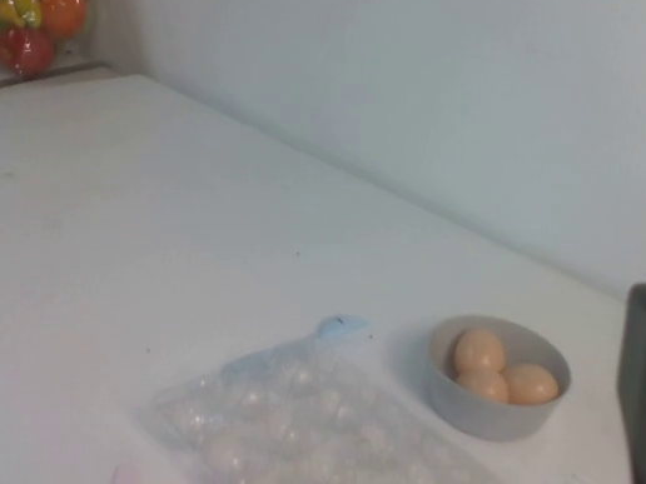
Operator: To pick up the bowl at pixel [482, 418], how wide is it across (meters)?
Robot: 0.115
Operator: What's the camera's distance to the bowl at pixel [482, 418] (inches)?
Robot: 23.0
